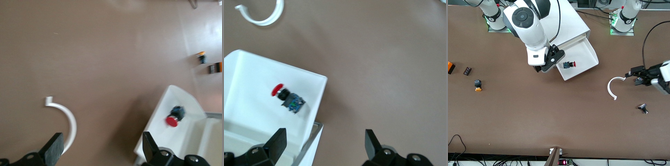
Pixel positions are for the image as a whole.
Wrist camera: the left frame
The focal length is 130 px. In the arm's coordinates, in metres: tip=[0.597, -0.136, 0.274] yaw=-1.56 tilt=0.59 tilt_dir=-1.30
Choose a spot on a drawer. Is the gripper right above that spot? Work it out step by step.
Drawer: pixel (163, 110)
Going straight down, the gripper lands at: (57, 110)
Error right in the picture ~ 0.298 m
Error up in the picture ~ -0.011 m
Picture right, in the arm's axes = (cos(yaw), sin(yaw)) = (cos(-1.56), sin(-1.56)) = (0.011, -1.000)
Picture up, in the arm's axes = (-sin(yaw), cos(yaw)) = (1.000, 0.011)
Move = error right * picture right + error up * picture up = 0.298 * (0.011, -1.000) + (-0.011) * (1.000, 0.011) = (-0.008, -0.298) m
New position = tip + move = (0.597, -0.136) + (-0.008, -0.298) = (0.589, -0.434) m
Distance to move = sqrt((-0.008)**2 + (-0.298)**2) = 0.298 m
Lined up (within 0.02 m)? 0.298 >= 0.02, so no
